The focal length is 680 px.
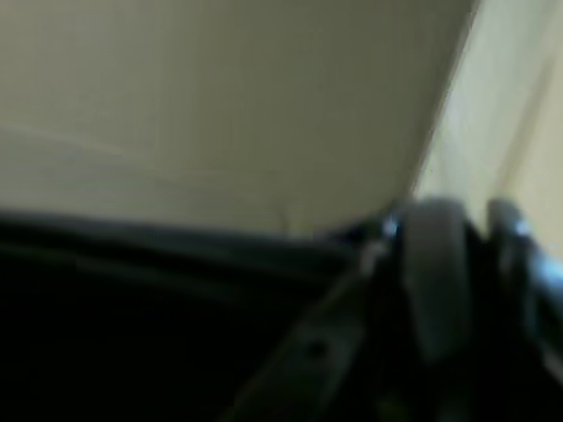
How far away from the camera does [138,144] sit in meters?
0.620

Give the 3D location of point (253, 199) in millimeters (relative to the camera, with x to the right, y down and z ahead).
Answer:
(-21, -9, 640)

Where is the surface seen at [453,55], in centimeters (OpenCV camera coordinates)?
(13.5, -12.3, 53.5)

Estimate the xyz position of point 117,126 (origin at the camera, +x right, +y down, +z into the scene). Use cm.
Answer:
(-12.3, -6.5, 61.0)

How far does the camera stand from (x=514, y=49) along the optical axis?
550 millimetres

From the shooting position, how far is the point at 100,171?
0.639 metres

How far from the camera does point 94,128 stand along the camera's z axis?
61.4cm

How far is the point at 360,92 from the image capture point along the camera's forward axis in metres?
0.565

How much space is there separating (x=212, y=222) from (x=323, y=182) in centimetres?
11.0

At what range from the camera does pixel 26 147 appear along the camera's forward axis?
63.2 centimetres

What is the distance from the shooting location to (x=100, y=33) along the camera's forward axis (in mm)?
568

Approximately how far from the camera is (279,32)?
54.6 cm

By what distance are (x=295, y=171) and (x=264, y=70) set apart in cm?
9.3

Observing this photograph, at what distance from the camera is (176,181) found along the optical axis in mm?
638
